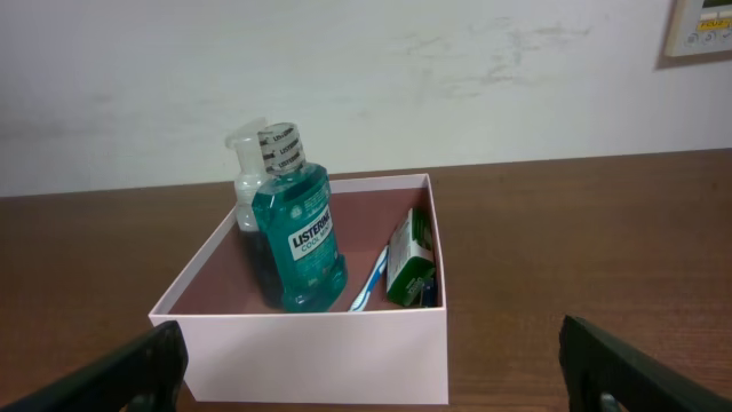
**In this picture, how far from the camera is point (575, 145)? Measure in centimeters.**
57.6 cm

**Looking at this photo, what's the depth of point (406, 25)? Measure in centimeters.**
52.6 cm

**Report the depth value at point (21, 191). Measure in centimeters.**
76.3 cm

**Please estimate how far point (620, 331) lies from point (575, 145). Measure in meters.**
0.367 m

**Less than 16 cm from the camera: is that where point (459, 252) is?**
No

